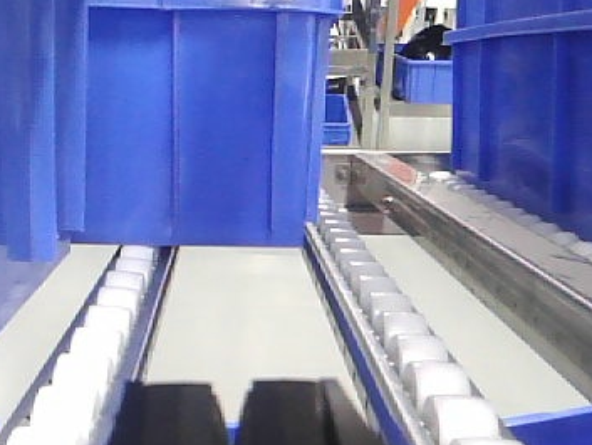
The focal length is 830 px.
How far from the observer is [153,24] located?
0.524m

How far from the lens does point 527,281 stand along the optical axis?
0.509m

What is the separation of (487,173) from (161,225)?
15.88 inches

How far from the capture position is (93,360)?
0.374m

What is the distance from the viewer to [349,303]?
50.0cm

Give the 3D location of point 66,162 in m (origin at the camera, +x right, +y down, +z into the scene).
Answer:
(-0.130, -0.034, 0.460)

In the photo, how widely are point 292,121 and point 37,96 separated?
248 mm

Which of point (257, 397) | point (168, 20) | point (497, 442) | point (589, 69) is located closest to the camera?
point (257, 397)

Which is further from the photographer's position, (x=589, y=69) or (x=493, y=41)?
(x=493, y=41)

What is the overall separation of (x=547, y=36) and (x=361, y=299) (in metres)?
0.329

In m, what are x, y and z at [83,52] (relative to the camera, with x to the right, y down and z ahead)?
(-0.121, -0.096, 0.462)

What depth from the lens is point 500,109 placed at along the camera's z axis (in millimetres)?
818

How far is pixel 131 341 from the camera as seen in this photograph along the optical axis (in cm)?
42.9

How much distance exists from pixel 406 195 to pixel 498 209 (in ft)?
0.304

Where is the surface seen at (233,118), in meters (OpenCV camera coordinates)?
(-0.041, -0.069, 0.546)

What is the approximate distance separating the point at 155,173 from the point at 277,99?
9.9 centimetres

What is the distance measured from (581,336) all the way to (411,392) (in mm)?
111

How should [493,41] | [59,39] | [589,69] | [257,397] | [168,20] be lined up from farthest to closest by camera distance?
[493,41] → [589,69] → [168,20] → [59,39] → [257,397]

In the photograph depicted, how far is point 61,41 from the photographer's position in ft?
1.383

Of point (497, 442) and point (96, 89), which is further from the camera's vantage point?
point (96, 89)

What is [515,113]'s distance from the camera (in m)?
0.780

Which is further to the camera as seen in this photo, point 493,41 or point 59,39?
point 493,41

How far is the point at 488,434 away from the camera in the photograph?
0.316m
